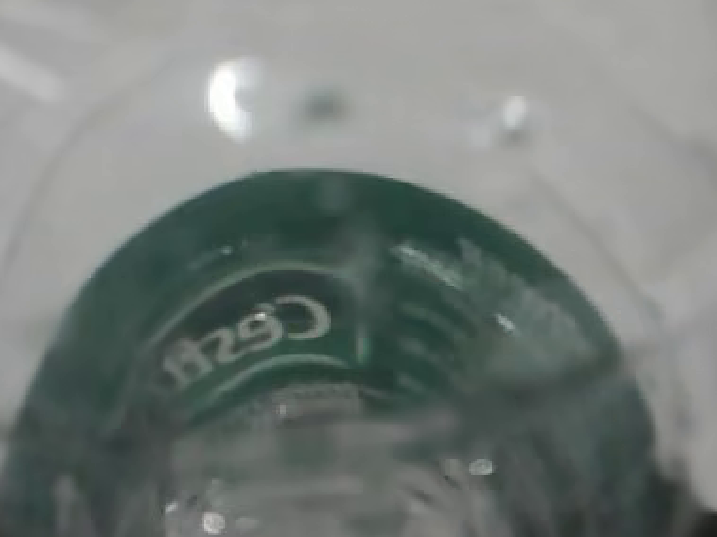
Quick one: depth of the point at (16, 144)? Roughly 28.8 centimeters.
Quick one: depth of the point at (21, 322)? Roughly 23.0 centimeters.
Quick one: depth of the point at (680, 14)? Roughly 30.6 centimeters.
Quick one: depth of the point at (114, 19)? Roughly 34.6 centimeters.
